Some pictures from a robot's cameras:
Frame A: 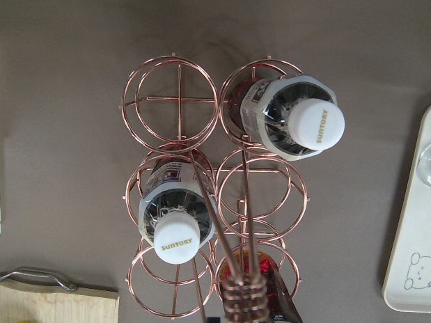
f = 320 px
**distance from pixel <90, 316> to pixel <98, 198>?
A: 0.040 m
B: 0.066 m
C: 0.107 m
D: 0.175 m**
D

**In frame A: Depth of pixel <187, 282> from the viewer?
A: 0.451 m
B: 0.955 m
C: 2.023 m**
A

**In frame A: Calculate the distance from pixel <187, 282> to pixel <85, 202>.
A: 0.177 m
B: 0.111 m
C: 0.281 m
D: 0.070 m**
A

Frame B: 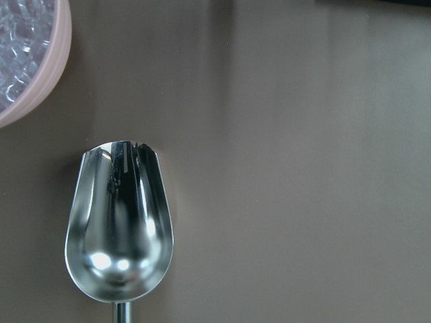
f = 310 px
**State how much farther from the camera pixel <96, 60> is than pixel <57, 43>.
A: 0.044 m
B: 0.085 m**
B

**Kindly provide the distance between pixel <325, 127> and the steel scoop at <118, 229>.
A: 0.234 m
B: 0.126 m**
A

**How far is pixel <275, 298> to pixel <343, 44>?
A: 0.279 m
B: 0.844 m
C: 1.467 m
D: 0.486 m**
A

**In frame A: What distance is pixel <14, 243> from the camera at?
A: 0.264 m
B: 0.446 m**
B

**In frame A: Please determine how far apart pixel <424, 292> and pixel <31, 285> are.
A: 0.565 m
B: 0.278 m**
A

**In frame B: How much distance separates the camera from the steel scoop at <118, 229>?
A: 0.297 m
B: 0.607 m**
A

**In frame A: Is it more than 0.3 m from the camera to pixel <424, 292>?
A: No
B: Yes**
B

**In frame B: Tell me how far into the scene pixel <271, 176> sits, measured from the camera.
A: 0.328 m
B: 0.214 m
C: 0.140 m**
A

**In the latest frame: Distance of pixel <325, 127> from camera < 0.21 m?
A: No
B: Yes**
A

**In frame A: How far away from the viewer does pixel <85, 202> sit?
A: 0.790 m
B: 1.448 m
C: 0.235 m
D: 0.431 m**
D

